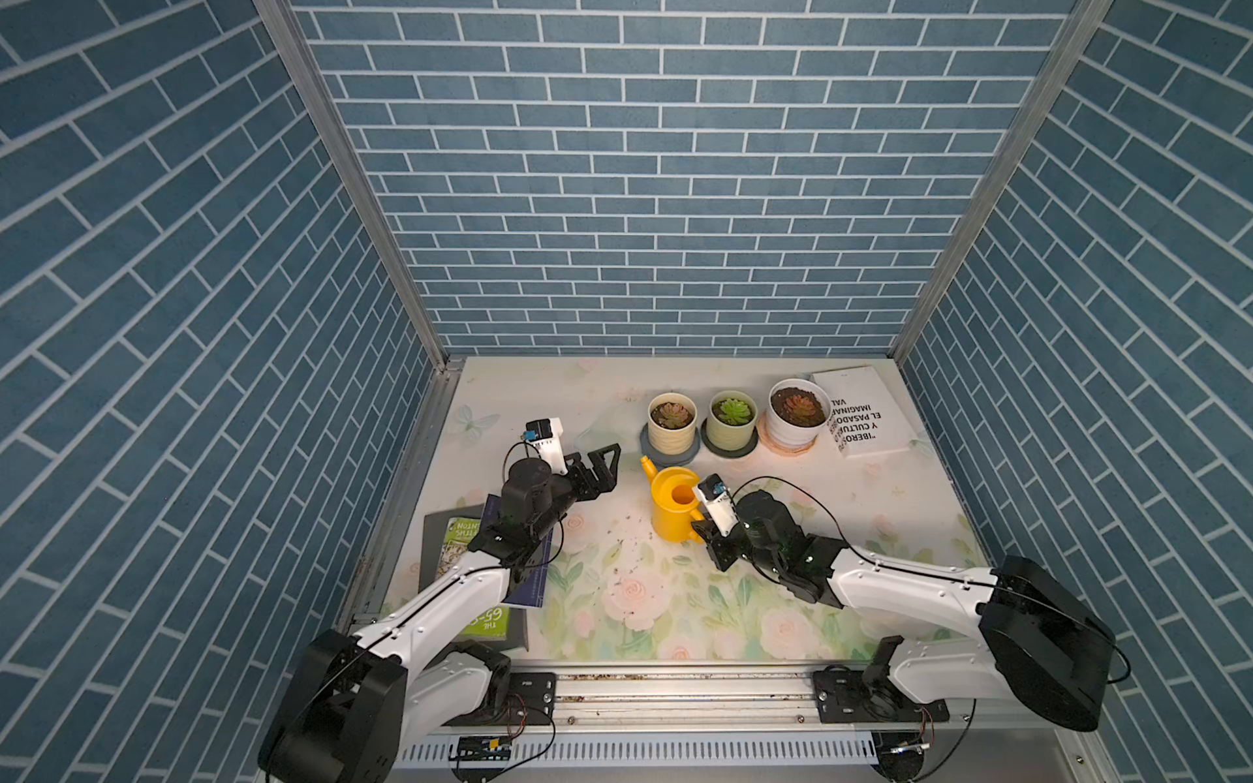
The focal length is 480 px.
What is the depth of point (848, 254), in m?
1.055
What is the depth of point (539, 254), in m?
1.038
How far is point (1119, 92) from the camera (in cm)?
68.5
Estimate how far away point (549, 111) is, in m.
0.825
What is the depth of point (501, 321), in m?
1.184
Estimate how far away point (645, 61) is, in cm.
76.6
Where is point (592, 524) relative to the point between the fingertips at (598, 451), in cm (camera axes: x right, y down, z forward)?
-2.5, 15.6, 11.1
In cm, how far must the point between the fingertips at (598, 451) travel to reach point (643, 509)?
19.6
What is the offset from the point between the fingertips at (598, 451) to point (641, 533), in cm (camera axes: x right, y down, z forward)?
7.2, 17.1, 10.0
